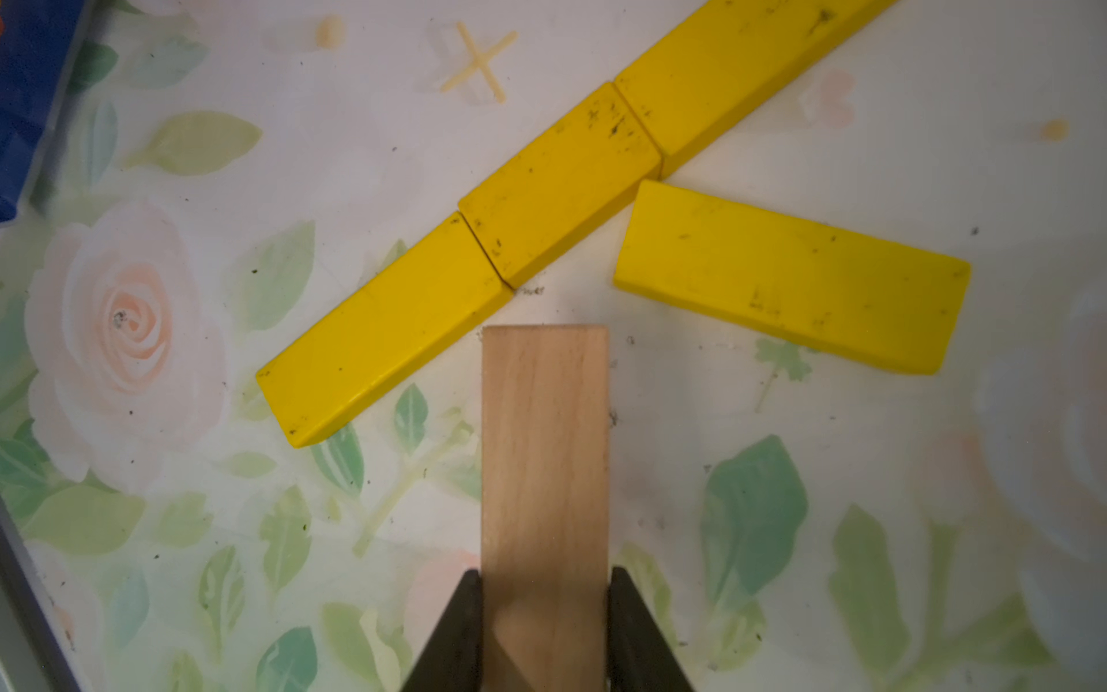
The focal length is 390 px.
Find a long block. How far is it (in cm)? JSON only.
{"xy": [571, 179], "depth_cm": 12.1}
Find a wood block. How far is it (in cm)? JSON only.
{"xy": [543, 508], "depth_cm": 8.7}
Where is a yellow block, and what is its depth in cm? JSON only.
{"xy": [859, 296], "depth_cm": 11.0}
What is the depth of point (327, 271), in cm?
14.8
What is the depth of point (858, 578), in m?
0.120
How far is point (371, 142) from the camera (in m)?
0.145
